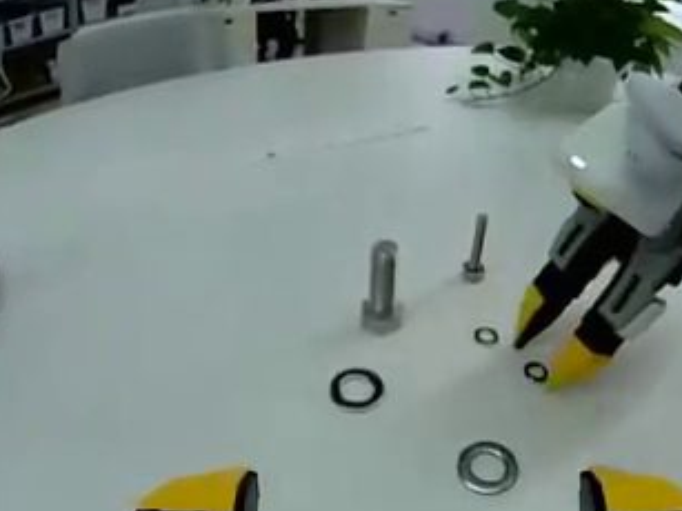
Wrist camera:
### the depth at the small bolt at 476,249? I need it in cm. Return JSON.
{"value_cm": 37.9}

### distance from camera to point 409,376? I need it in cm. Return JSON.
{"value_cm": 30.7}

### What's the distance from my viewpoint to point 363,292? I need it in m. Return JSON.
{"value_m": 0.381}

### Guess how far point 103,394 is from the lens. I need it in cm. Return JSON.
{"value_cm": 29.2}

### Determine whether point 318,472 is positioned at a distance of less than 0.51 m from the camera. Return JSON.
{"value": true}

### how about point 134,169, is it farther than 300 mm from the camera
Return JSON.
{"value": true}

